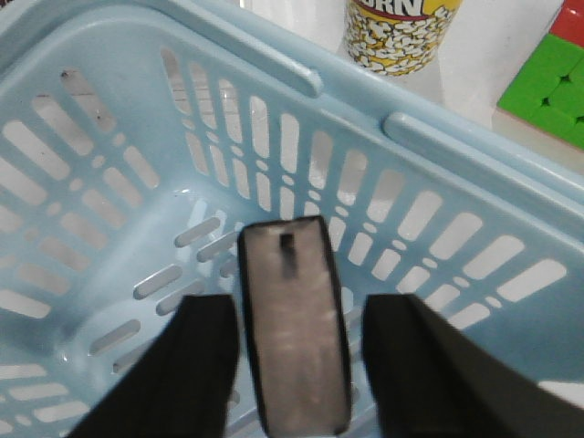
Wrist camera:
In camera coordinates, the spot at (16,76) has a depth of 207 mm.
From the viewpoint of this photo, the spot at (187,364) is 88 mm away.
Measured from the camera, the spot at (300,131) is 221 mm away.
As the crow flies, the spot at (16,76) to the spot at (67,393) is 196 mm.
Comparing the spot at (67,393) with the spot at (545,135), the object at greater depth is the spot at (545,135).
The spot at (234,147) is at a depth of 280 mm.
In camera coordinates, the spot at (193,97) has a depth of 255 mm.
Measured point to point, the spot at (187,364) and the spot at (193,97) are 194 mm apart.
